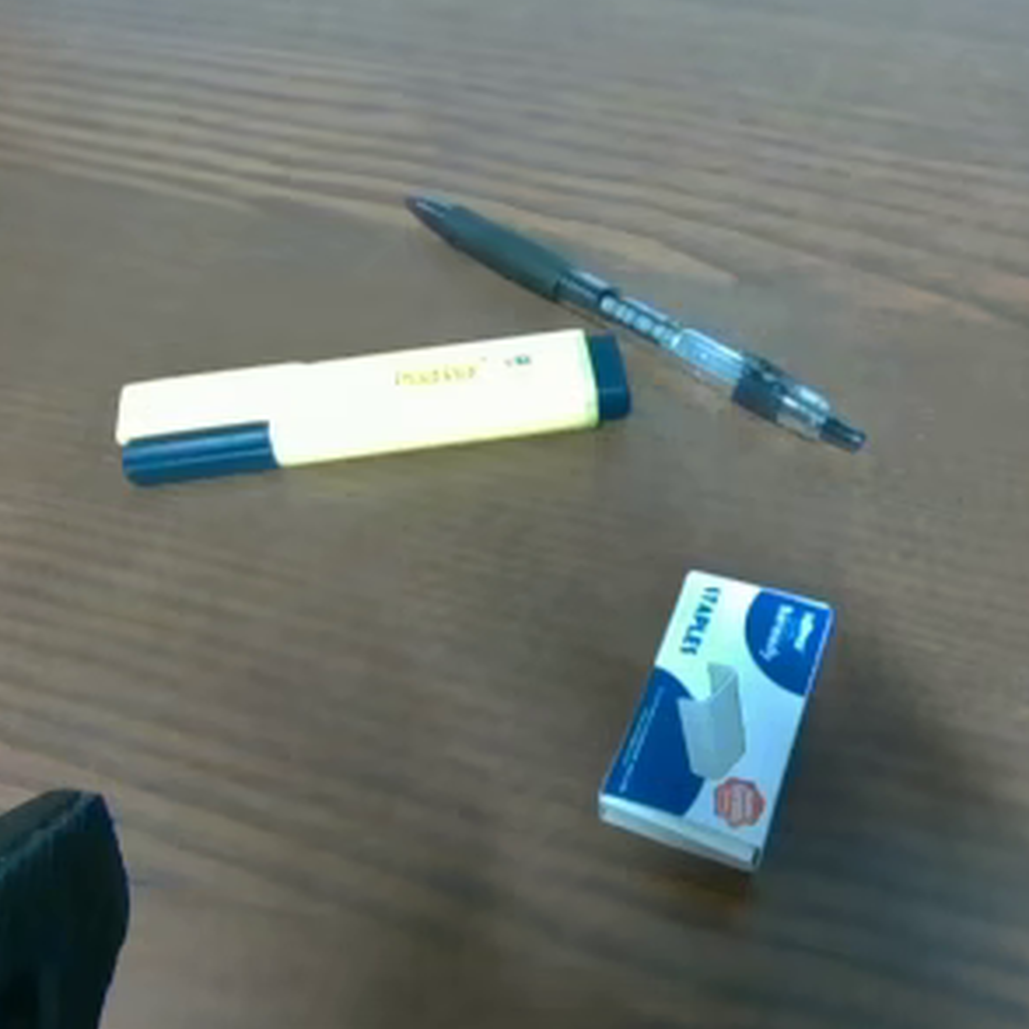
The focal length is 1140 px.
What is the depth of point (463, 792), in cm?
21.9
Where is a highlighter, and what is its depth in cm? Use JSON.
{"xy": [512, 386], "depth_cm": 26.7}
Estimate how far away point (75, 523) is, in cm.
25.6
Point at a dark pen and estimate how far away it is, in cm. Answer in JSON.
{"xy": [761, 386], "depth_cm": 27.9}
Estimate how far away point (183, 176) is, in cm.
33.4
